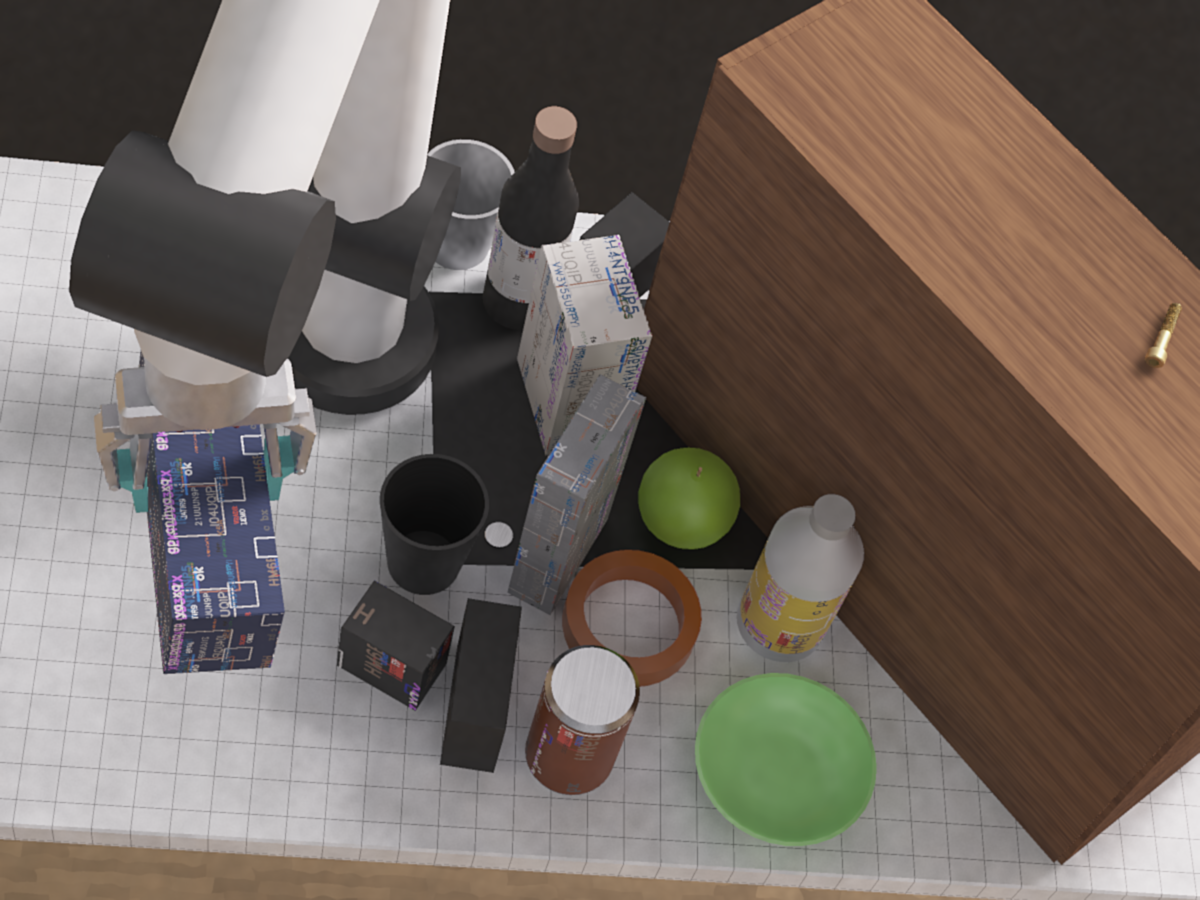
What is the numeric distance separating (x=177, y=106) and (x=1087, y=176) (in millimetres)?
1057

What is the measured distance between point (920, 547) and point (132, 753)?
1.889ft

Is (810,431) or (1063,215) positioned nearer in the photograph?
(1063,215)

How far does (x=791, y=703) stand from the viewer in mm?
1691

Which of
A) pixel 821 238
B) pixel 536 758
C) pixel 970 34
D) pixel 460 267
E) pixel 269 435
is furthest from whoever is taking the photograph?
pixel 970 34

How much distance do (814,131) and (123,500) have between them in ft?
1.967

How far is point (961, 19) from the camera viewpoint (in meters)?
2.117

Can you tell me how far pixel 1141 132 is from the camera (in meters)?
2.259

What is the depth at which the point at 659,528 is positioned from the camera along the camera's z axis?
1.717 m

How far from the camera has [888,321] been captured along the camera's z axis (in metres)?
1.488

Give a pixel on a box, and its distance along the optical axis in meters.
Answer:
(394, 645), 1.608 meters

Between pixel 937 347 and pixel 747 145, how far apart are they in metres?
0.191

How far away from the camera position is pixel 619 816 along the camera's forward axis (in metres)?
1.639

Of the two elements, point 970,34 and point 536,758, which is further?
point 970,34

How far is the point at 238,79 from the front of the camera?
121.4 centimetres

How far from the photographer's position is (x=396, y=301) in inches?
67.38

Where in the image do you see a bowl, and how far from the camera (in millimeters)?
[785,759], 1676 millimeters

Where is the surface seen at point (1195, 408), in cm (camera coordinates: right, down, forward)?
(37.1, -2.6, 141.6)

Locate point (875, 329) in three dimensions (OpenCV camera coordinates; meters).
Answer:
(0.183, -0.080, 1.505)
